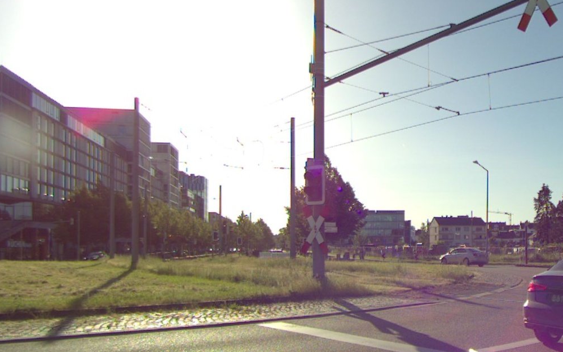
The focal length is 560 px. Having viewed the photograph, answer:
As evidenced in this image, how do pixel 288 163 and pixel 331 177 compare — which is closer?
pixel 288 163

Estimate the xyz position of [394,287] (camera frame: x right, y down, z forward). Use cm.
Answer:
(310, 296, 1496)

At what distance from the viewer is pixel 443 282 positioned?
1696cm

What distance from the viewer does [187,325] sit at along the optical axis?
9.26 m

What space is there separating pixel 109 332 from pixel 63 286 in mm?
5489

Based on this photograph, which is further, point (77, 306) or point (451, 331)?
point (77, 306)

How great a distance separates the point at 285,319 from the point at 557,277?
5.10m

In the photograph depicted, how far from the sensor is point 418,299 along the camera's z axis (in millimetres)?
12460

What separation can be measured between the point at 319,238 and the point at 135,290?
4594 mm

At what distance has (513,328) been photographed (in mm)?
6744

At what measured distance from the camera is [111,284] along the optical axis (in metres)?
14.7

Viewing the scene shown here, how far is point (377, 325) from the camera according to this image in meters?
9.10

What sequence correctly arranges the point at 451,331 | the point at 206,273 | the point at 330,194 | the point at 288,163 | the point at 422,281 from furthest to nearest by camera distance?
1. the point at 330,194
2. the point at 288,163
3. the point at 206,273
4. the point at 422,281
5. the point at 451,331

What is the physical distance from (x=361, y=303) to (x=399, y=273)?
908 centimetres

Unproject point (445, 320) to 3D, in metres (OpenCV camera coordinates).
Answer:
(2.93, 2.47, 9.50)

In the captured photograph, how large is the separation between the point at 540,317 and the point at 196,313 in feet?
20.0

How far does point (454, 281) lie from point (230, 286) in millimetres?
7909

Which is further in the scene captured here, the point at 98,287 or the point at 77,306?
the point at 98,287

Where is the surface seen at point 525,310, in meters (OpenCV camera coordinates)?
(3.05, 1.61, 6.47)

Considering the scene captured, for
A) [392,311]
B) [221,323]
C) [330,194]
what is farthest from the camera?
[330,194]

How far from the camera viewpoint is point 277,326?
359 inches

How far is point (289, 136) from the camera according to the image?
34.5 meters

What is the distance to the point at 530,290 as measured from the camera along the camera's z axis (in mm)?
6680
